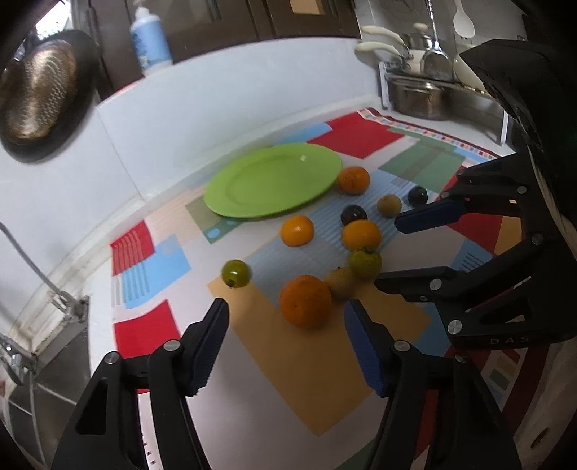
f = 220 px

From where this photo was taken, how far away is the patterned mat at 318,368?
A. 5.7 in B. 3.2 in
A
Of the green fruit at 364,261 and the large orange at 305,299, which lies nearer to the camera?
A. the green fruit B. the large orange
B
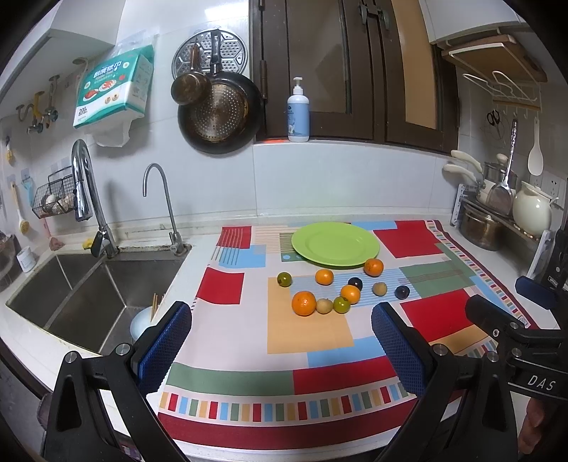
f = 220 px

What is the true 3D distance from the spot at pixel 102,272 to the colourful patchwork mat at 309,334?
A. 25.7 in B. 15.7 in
A
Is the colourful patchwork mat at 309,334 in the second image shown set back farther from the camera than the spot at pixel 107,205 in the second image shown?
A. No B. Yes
A
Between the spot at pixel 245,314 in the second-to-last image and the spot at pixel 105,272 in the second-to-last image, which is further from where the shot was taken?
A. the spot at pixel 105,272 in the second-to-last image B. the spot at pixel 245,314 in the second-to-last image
A
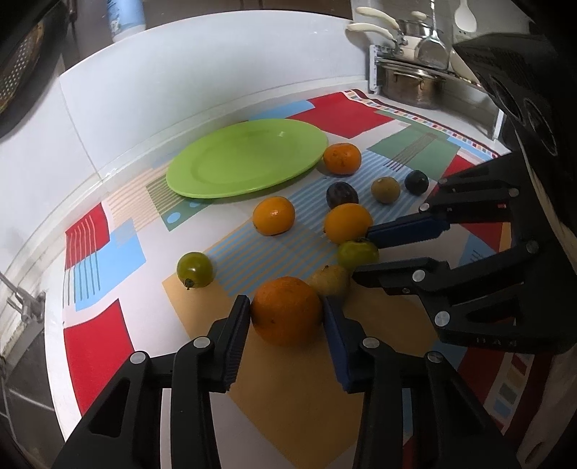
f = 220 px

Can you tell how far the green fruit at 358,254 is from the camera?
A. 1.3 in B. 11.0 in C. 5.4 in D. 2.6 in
C
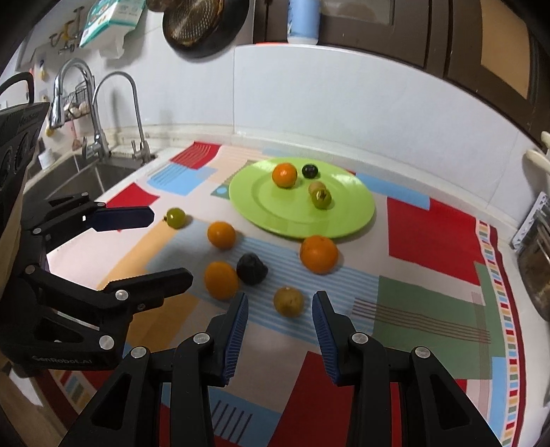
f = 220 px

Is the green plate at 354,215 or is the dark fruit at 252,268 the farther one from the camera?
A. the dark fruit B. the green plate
B
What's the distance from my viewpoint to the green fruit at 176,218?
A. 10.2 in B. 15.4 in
A
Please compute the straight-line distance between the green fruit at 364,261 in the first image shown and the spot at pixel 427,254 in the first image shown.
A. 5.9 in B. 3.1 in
B
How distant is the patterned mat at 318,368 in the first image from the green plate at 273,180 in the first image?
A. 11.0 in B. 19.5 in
A
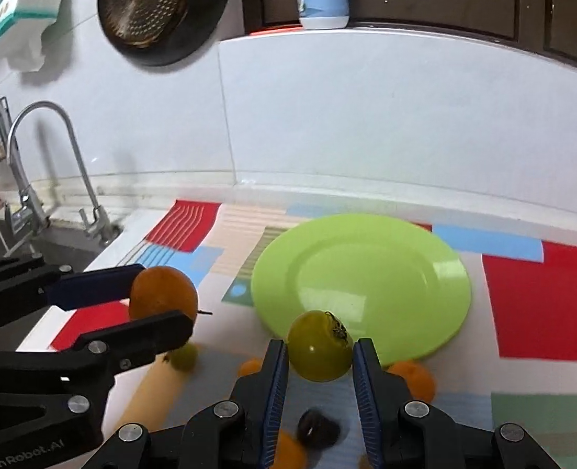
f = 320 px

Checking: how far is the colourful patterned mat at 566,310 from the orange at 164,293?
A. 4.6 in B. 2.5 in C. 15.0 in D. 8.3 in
C
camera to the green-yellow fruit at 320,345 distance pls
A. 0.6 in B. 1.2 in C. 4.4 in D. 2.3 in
C
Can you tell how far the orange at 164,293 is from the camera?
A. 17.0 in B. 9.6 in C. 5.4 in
C
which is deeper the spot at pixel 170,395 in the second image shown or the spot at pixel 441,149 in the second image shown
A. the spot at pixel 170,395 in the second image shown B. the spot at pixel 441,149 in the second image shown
B
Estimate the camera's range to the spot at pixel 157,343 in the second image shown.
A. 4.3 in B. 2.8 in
B
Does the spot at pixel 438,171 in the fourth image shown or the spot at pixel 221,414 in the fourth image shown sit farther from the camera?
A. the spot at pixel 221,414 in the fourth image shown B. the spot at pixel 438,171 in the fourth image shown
B
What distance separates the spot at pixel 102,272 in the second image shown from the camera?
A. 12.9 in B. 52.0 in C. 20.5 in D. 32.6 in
C
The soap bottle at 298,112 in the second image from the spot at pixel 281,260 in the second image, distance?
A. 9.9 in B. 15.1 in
B
